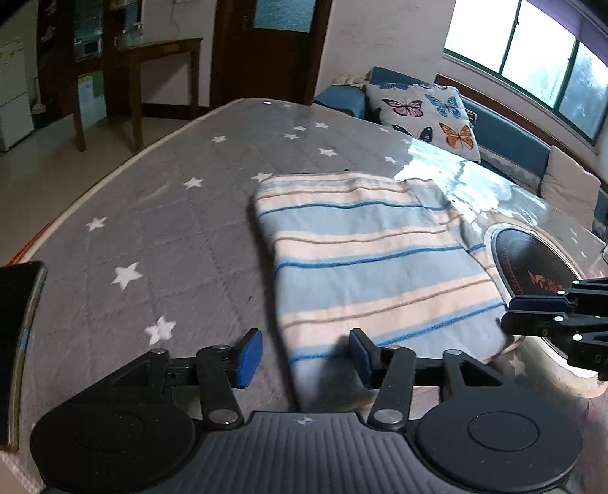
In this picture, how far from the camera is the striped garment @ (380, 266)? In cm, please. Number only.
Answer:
20.6
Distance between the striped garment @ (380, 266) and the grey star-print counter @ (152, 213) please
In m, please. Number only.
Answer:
0.208
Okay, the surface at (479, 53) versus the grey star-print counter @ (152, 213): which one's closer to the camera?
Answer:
grey star-print counter @ (152, 213)
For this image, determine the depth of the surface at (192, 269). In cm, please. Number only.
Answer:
19.9
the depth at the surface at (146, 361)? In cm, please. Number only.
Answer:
8.5
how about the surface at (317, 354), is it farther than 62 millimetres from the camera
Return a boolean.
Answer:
True
